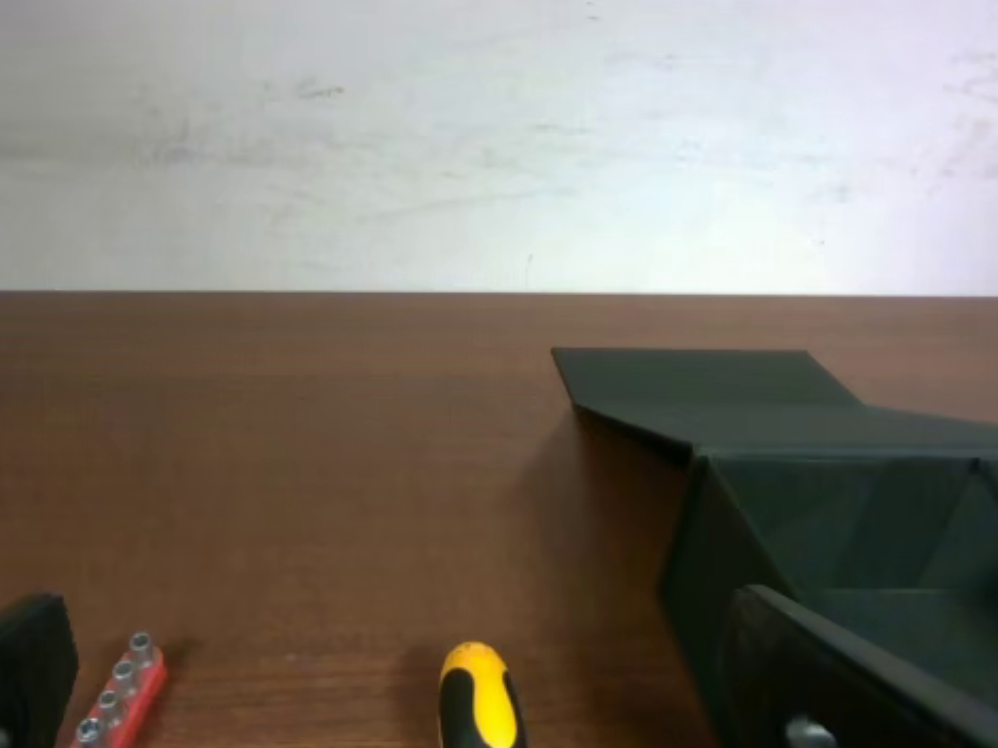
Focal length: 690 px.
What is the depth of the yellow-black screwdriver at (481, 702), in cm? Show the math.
Real span ≈ 2.8 cm
Edge pixels: (439, 702), (518, 702)
Span in pixels = 518 - 439 = 79 px
Distance from the camera = focal length * real span / span in pixels = 690 * 2.8 / 79 = 24.5 cm
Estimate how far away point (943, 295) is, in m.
0.65
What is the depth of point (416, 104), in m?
0.56
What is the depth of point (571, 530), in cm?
36.3
